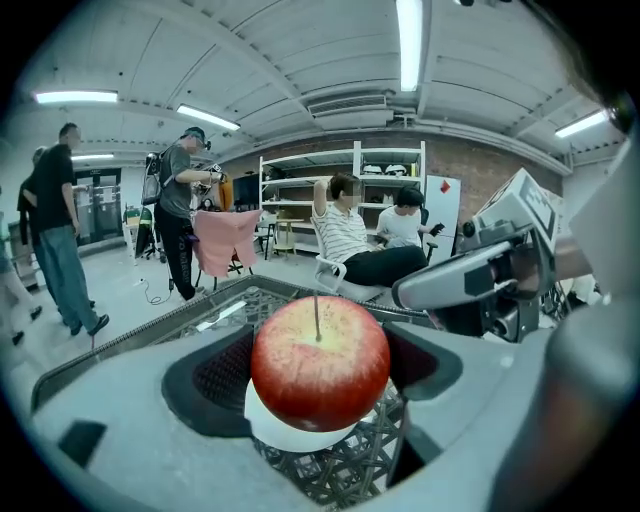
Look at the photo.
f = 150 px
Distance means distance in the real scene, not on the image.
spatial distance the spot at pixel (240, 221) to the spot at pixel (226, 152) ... 16.0 feet
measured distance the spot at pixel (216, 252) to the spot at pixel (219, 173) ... 2.3 feet
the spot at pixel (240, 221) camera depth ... 4.1 feet
